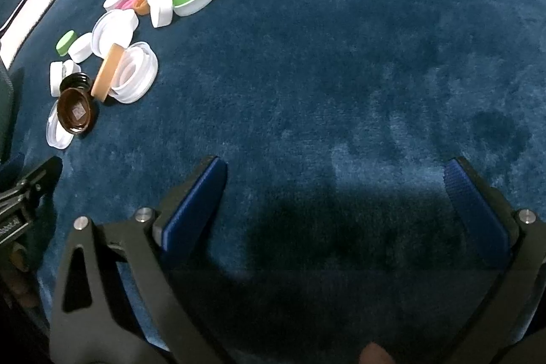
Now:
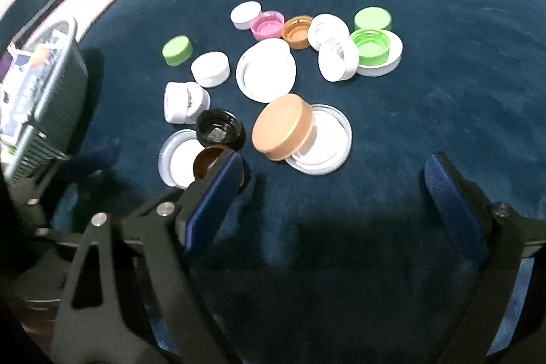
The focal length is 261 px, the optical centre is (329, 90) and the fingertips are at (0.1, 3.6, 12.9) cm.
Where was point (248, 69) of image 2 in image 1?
[102, 36]
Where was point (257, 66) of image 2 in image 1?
[109, 33]
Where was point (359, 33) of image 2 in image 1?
out of view
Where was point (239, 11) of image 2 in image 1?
out of view
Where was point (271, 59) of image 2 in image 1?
[119, 24]
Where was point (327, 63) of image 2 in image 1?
[156, 14]
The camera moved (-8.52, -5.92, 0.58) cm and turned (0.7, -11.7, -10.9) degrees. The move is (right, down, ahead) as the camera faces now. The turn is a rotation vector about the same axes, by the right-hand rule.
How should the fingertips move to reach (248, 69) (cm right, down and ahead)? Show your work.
Same point in image 1: (102, 36)
Lens distortion: too large to triangulate
Depth by eye ≈ 18.5 cm
Right of the camera ≈ -6.0 cm
Down from the camera ≈ -1.5 cm
Offset = (right, down, depth) - fingertips = (-6.0, -1.5, 18.5) - (0.1, 3.6, 12.9) = (-6.1, -5.1, 5.6) cm
Is that point where the fingertips would close? no
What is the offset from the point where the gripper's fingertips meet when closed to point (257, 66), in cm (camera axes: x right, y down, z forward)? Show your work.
Same point in image 1: (109, 33)
Lens distortion: too large to triangulate
Depth by eye ≈ 18.6 cm
Right of the camera ≈ -5.3 cm
Down from the camera ≈ -1.7 cm
Offset = (right, down, depth) - fingertips = (-5.3, -1.7, 18.6) - (0.1, 3.6, 12.9) = (-5.4, -5.3, 5.7) cm
Is that point where the fingertips would close? no
